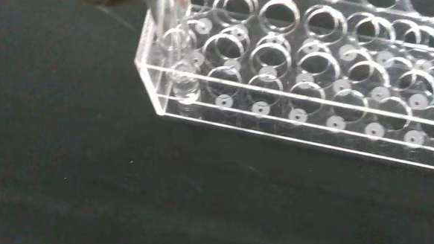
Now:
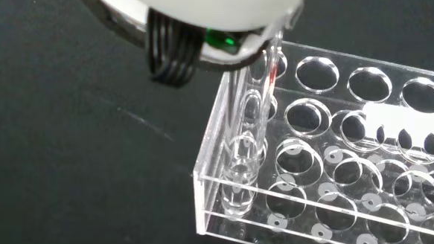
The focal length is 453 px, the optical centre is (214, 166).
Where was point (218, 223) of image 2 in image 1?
[175, 105]
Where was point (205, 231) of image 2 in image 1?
[164, 112]
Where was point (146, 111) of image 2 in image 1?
[110, 2]
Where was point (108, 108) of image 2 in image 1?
[75, 0]
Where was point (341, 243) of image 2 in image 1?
[277, 116]
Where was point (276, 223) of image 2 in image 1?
[223, 103]
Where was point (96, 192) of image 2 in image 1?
[70, 77]
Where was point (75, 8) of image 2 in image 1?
out of view
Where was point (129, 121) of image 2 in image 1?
[95, 12]
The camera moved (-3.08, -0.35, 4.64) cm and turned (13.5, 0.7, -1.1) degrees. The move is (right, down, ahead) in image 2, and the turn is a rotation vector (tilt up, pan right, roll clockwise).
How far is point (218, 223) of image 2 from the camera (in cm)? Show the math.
In image 1: (175, 105)
Lens distortion: small
With the camera's turn undone = (175, 105) rotated by (-13.5, -0.7, 1.1) degrees = (170, 211)
Disparity in x = 170 - 218 = -48 px
Pixels from centre = 170 - 214 = -44 px
Depth = (focal length * move right - pixels from centre * move ahead) / disparity = (453 * (-3.08) - (-44) * 4.64) / (-48) = (-1395.24 - (-204.16)) / (-48) = -1191.08 / (-48) = 24.8 cm
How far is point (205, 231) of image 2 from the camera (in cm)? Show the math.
In image 1: (164, 112)
Lens distortion: small
With the camera's turn undone = (164, 112) rotated by (-13.5, -0.7, 1.1) degrees = (158, 218)
Disparity in x = 158 - 205 = -47 px
Pixels from centre = 158 - 214 = -56 px
Depth = (focal length * move right - pixels from centre * move ahead) / disparity = (453 * (-3.08) - (-56) * 4.64) / (-47) = (-1395.24 - (-259.84)) / (-47) = -1135.4 / (-47) = 24.2 cm
